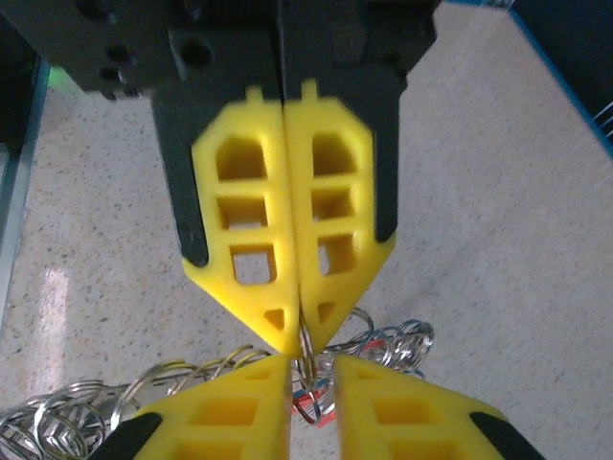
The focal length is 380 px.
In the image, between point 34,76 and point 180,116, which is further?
point 34,76

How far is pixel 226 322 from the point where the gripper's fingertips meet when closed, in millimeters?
215

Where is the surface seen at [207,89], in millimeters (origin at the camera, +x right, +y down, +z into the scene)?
(-20, -29, 75)

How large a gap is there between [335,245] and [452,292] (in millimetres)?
295

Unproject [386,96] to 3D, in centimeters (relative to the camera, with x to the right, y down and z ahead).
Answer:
(1.7, -3.0, 8.2)

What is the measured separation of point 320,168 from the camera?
9.8cm

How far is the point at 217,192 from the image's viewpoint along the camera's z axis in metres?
0.079

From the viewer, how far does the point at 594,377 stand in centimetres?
34.6

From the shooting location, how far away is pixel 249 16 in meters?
0.076

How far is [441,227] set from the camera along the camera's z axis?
1.287ft

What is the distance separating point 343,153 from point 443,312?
0.295m

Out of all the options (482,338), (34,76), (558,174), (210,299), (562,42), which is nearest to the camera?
(210,299)

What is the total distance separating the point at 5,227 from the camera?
0.291 m

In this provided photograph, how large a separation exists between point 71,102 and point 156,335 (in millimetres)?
252

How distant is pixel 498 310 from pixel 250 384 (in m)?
0.347

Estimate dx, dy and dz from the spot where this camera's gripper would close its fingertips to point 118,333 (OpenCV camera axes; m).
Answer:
(-0.140, 0.039, 0.180)

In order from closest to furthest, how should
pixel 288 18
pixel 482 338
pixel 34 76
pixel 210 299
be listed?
pixel 288 18 < pixel 210 299 < pixel 482 338 < pixel 34 76

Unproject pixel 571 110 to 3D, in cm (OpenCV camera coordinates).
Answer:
(40.2, -18.8, 56.6)

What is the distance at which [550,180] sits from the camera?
0.472 meters

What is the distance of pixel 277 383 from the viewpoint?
0.242ft

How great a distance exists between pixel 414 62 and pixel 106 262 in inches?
10.86

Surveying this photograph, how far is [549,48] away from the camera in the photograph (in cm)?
65.5

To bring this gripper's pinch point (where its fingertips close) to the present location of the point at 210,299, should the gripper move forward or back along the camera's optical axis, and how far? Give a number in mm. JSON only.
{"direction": "forward", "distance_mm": 207}

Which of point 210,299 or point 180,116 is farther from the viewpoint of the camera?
point 210,299

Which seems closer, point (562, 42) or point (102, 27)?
point (102, 27)

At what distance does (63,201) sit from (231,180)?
30.0 centimetres

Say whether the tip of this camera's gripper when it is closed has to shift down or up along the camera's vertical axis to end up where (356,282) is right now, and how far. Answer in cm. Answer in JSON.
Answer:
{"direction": "up", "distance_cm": 2.3}
